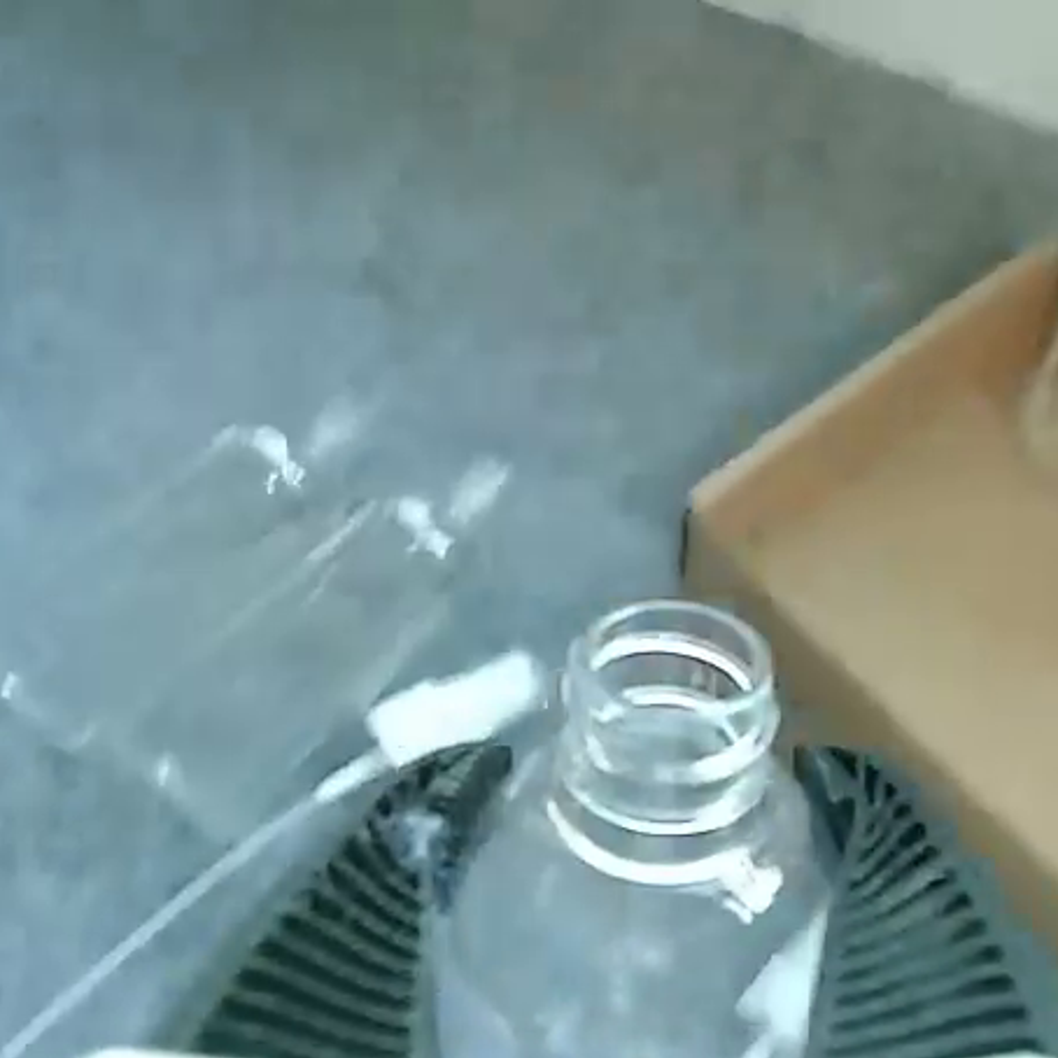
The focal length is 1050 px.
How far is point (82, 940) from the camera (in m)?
0.234
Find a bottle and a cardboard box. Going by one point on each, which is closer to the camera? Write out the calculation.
Bottle: pixel (630, 921), depth ≈ 10.5 cm
Cardboard box: pixel (1035, 639), depth ≈ 28.0 cm
Compare the depths: 10.5 < 28.0
Closer: bottle
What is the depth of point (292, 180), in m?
0.364
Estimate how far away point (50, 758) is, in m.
0.256
